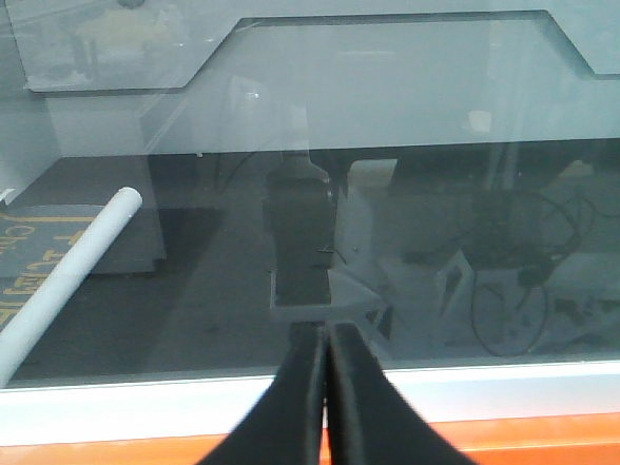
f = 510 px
The side-to-side move that centers the gripper on the orange bar at (x=584, y=445) is 15 cm to the right.
The distance from the camera to the orange bar at (x=584, y=445) is 30 cm.
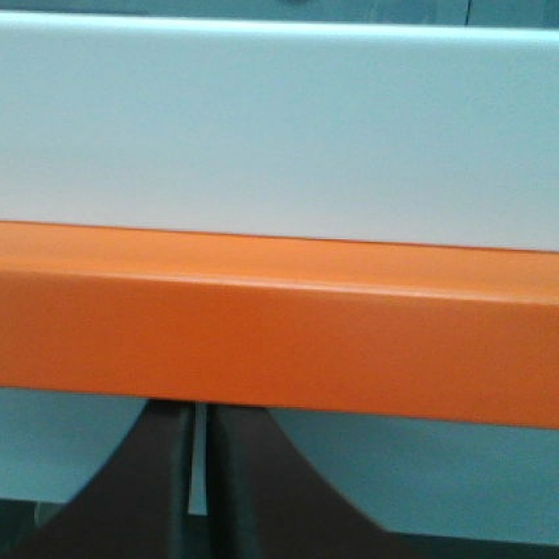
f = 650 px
The side-to-side move that centers the gripper on the orange bar at (x=492, y=336) is 4 cm to the right.
The distance from the camera to the orange bar at (x=492, y=336) is 10 cm.
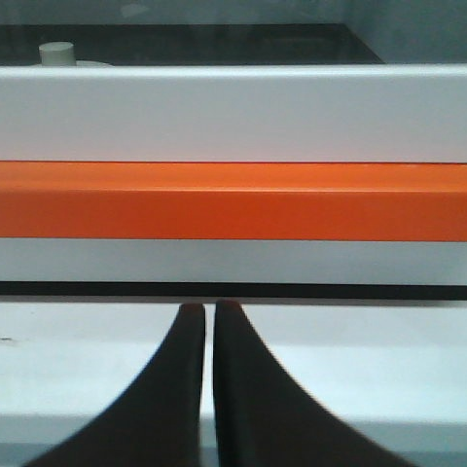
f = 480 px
The side-to-side move that centers the gripper on the orange bar at (x=68, y=199) is 6 cm to the left.
The distance from the camera to the orange bar at (x=68, y=199) is 20 cm.
